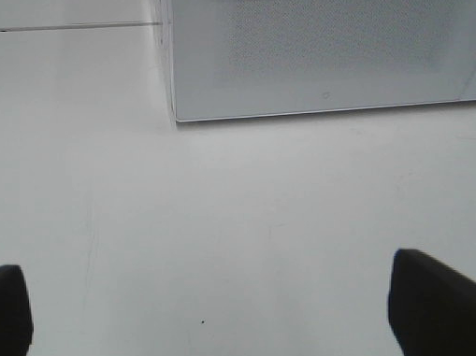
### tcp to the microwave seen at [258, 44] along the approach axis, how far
Approx. 38.7 cm.

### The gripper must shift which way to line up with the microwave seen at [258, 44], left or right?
The answer is right.

